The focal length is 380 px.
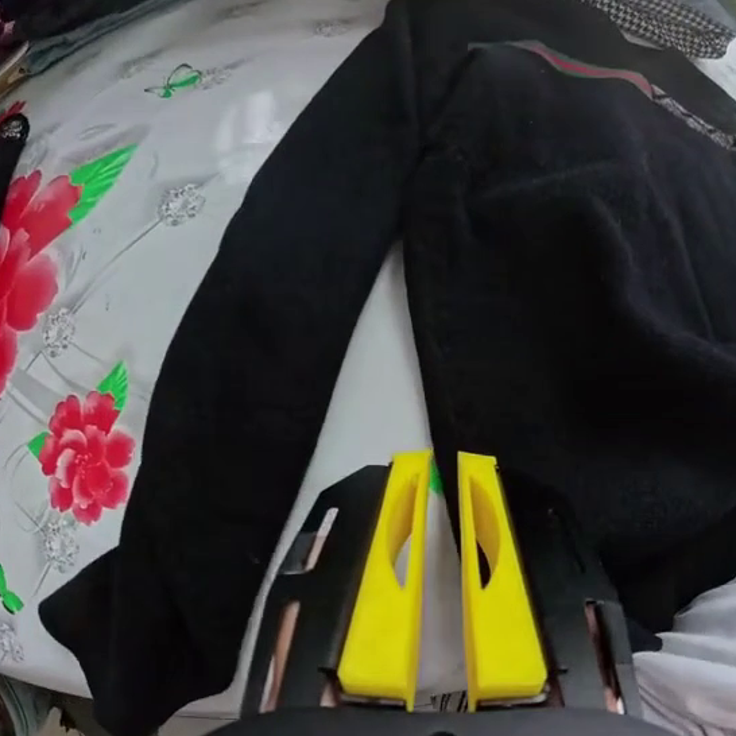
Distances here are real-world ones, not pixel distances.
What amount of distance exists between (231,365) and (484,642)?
0.185 metres

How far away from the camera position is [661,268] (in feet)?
0.706

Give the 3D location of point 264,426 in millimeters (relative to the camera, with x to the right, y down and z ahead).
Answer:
(-55, 29, 200)

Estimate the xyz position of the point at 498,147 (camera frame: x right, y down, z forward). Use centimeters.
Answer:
(8.2, -16.0, 24.0)

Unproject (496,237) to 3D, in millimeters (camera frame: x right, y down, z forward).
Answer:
(77, -85, 229)

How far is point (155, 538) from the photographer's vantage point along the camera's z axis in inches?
7.06

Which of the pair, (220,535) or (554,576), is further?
(220,535)

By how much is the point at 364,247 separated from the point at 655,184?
0.250 meters

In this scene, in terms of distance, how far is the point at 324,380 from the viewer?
0.704ft

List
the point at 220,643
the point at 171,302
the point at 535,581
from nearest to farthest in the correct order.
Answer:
the point at 535,581 → the point at 220,643 → the point at 171,302

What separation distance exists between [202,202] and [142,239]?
0.049 meters

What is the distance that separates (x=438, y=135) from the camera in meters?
0.240

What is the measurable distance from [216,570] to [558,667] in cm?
18.5

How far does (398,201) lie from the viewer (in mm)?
237

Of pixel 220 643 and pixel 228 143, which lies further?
pixel 228 143

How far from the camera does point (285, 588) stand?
0.073 meters

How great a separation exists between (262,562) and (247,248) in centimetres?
17.6

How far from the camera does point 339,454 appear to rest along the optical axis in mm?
211

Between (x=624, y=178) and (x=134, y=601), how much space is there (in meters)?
0.425

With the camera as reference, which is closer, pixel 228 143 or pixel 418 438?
pixel 418 438

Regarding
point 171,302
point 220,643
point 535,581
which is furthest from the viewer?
point 171,302

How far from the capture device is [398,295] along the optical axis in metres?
0.236

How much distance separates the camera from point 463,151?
0.783 ft
